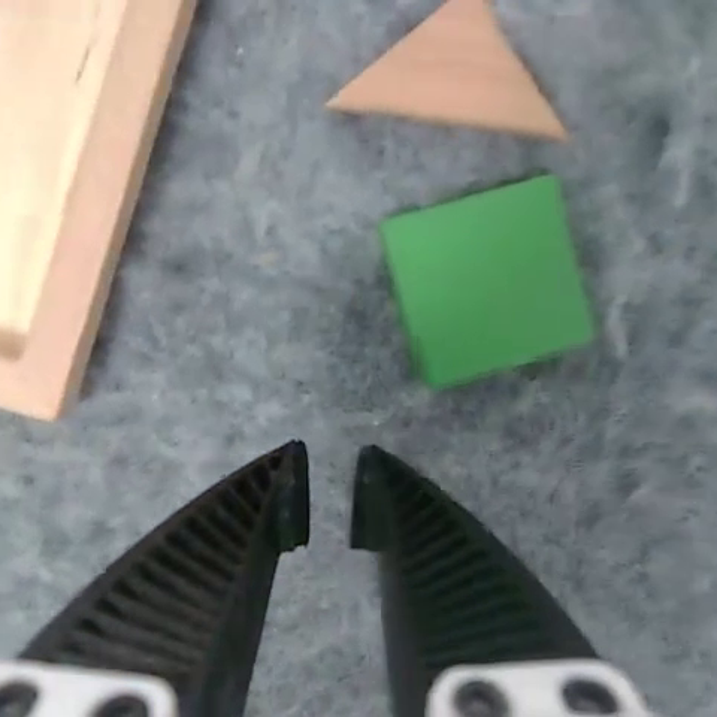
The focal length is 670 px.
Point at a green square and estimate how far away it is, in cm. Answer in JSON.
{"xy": [483, 265], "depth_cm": 13.3}
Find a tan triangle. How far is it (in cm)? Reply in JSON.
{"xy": [453, 73], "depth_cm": 13.1}
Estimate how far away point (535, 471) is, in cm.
14.8
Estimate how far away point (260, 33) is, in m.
0.134
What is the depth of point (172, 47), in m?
0.129
